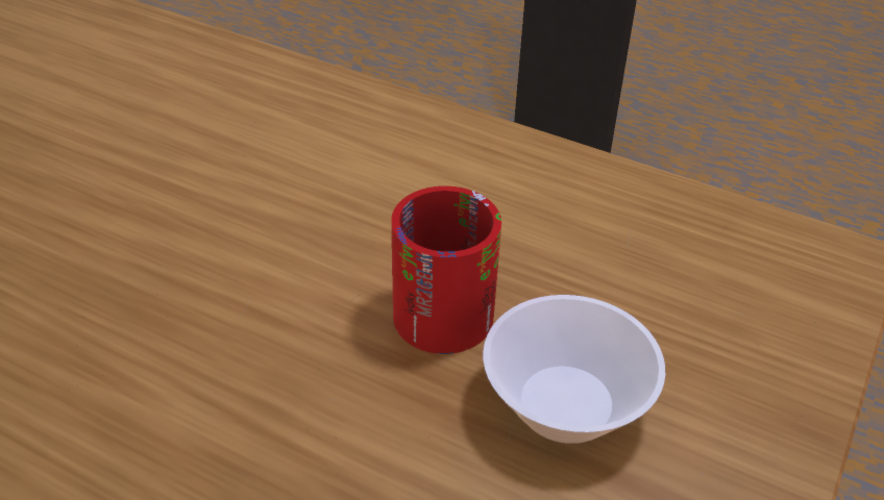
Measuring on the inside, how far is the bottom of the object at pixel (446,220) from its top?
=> 66 mm
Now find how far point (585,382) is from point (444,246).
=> 110 mm
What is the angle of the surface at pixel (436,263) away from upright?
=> 0°
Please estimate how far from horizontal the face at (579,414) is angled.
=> 0°
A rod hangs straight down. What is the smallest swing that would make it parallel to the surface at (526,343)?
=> 29°
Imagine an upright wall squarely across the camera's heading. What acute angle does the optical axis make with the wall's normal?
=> 42°
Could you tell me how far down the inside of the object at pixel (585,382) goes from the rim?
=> 33 mm
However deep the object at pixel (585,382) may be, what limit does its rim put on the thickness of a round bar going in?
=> 85 mm
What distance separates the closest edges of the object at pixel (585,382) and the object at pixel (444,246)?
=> 15 mm
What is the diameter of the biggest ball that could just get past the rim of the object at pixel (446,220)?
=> 49 mm
